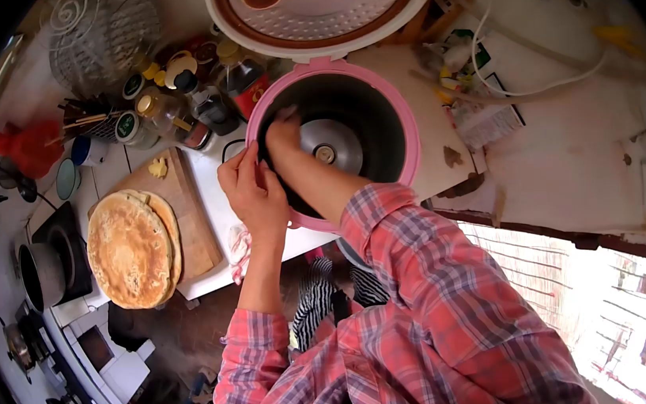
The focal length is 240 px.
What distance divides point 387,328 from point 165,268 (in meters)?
0.491

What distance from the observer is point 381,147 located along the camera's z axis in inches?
19.34

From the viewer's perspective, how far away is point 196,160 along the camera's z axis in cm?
52.9

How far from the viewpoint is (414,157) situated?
13.83 inches

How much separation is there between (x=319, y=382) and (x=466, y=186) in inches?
26.03

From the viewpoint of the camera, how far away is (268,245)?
29.5cm

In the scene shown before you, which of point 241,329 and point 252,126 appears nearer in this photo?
point 241,329

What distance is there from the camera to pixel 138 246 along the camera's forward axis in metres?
0.439

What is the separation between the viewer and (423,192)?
58.7 centimetres

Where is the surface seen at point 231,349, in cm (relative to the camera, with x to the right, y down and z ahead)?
(-12.7, 19.4, 26.6)

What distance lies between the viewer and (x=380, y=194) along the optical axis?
0.240 m

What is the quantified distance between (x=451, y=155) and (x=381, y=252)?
470mm

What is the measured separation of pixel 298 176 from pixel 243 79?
191 mm

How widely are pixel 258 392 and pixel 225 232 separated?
37.8 centimetres

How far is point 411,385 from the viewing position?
0.139 metres

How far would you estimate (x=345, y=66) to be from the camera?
1.107ft

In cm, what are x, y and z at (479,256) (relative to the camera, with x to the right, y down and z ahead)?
(14.8, 4.9, 19.0)

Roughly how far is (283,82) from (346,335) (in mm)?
355

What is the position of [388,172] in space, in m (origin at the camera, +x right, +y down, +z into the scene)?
(0.135, -0.063, 0.493)
